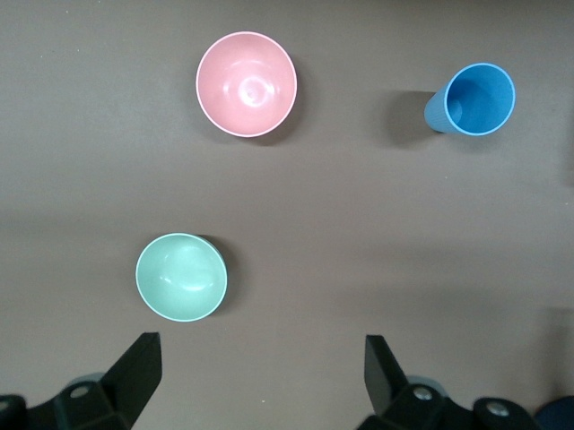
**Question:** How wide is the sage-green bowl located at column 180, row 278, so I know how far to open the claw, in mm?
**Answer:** 136 mm, roughly.

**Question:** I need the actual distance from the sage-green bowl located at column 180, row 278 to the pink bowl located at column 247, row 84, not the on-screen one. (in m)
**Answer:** I'd say 0.317 m.

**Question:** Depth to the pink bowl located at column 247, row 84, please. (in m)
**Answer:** About 0.503 m from the camera.

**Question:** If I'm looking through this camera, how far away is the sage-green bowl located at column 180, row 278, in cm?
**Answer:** Somewhere near 55.6 cm.

